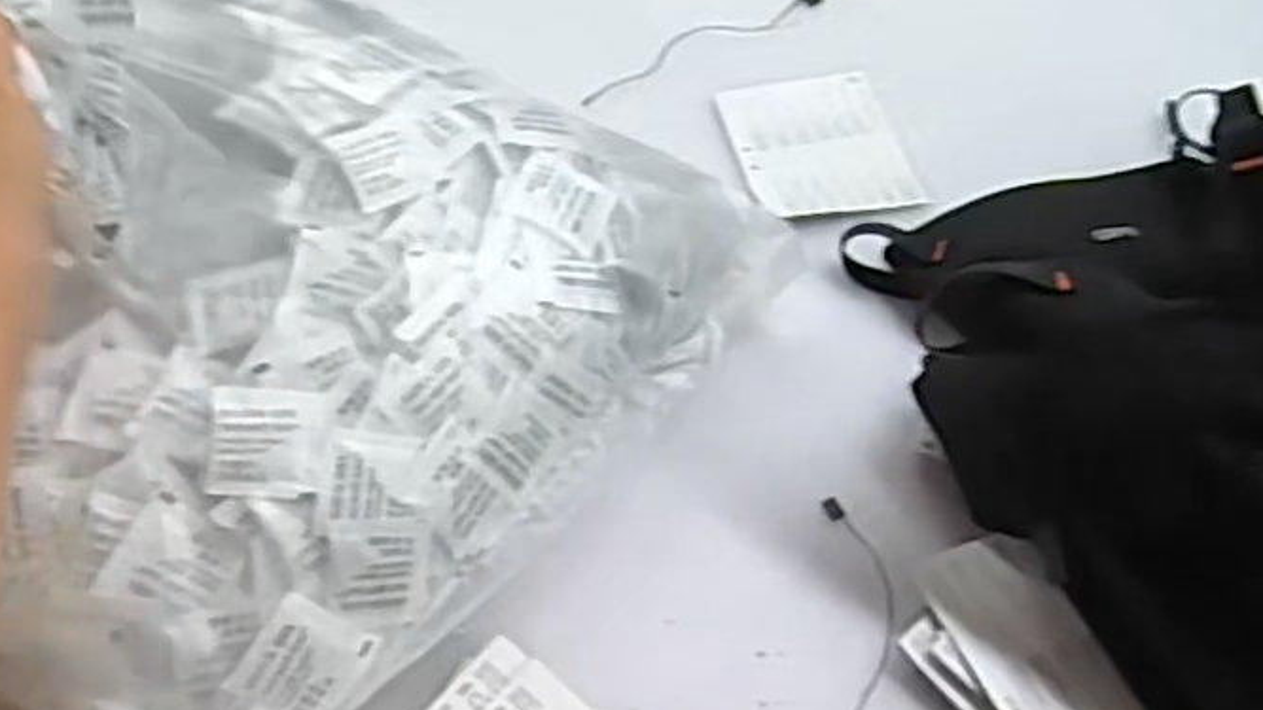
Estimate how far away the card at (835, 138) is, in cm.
63.0
